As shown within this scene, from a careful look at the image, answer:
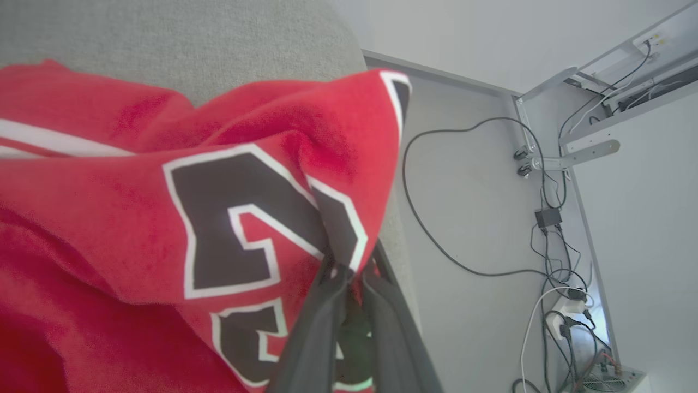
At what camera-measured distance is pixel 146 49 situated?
0.18m

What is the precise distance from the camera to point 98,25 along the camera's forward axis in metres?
0.17

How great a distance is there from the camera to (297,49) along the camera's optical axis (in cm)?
25.0

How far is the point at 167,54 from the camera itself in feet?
0.61

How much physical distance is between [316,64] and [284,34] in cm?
4.1

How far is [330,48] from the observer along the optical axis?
27.3 cm

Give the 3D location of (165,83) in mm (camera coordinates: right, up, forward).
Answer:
(-125, 78, 178)

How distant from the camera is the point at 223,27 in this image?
0.22 meters

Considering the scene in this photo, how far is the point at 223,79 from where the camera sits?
0.20 metres

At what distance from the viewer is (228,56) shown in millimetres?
210

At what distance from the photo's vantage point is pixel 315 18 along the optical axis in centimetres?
28.1

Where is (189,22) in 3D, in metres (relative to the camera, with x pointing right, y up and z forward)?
(-0.126, 0.138, 0.204)

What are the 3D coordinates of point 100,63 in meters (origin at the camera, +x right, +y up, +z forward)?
(-0.159, 0.086, 0.162)
